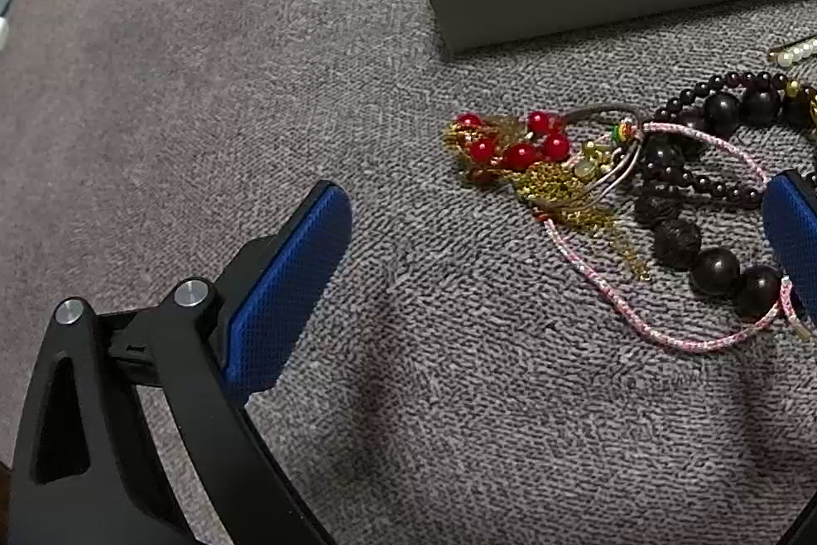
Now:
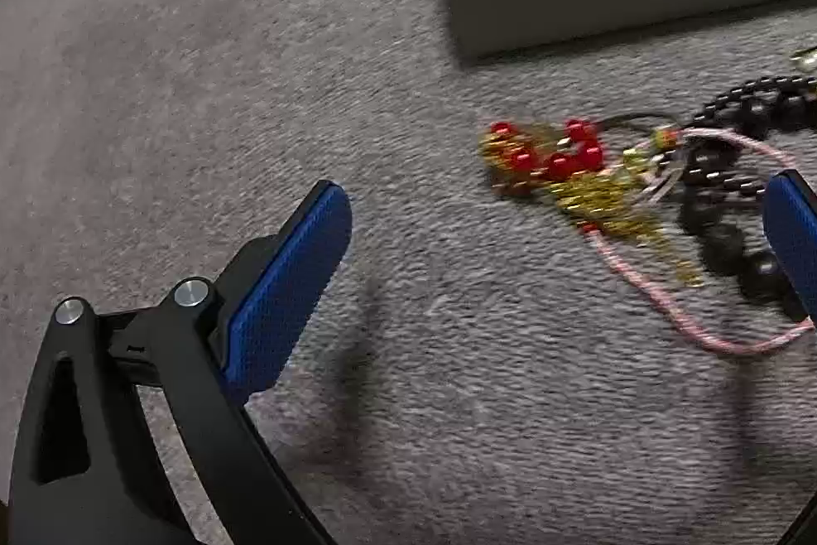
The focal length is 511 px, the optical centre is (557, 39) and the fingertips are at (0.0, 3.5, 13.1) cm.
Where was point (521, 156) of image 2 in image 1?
[482, 145]
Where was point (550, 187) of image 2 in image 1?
[511, 176]
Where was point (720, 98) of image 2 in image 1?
[685, 94]
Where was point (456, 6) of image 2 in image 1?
[436, 2]
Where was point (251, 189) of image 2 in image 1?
[245, 173]
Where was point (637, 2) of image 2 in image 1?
out of view
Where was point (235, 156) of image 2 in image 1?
[233, 143]
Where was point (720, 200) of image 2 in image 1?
[678, 194]
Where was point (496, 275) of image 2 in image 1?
[454, 257]
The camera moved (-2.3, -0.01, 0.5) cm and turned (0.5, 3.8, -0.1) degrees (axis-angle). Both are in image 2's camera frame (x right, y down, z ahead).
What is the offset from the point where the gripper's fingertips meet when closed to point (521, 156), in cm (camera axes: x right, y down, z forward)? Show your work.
Match in image 1: (482, 145)
Lens distortion: small
With the camera's turn undone = (482, 145) rotated by (-0.5, -3.8, 0.1) degrees = (447, 151)
Parallax in x = 447 - 521 = -74 px
Pixels from centre = 447 - 557 = -110 px
Depth = (focal length × move right - pixels from centre × move ahead) / parallax = (511 × (-2.3) - (-110) × 0.5) / (-74) = (-1175.3 - (-55)) / (-74) = -1120.3 / (-74) = 15.1 cm
Right of the camera = (x - centre x) × depth / focal length = (521 - 557) × 15.1 / 511 = -1.1 cm
Down from the camera = (y - centre y) × depth / focal length = (156 - 39) × 15.1 / 511 = 3.5 cm
Offset = (right, down, depth) - fingertips = (-1.1, 3.5, 15.1) - (0.0, 3.5, 13.1) = (-1.1, 0.0, 2.0) cm
Would the fingertips close on that exact spot? no
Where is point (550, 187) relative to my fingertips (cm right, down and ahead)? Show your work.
Match in image 1: (511, 176)
Lens distortion: small
With the camera's turn undone = (511, 176) rotated by (-0.5, -3.8, 0.1) degrees = (476, 182)
Parallax in x = 476 - 550 = -74 px
Pixels from centre = 476 - 557 = -81 px
Depth = (focal length × move right - pixels from centre × move ahead) / parallax = (511 × (-2.3) - (-81) × 0.5) / (-74) = (-1175.3 - (-40.5)) / (-74) = -1134.8 / (-74) = 15.3 cm
Right of the camera = (x - centre x) × depth / focal length = (550 - 557) × 15.3 / 511 = -0.2 cm
Down from the camera = (y - centre y) × depth / focal length = (187 - 39) × 15.3 / 511 = 4.4 cm
Offset = (right, down, depth) - fingertips = (-0.2, 4.4, 15.3) - (0.0, 3.5, 13.1) = (-0.2, 0.9, 2.2) cm
Would the fingertips close on that exact spot? no
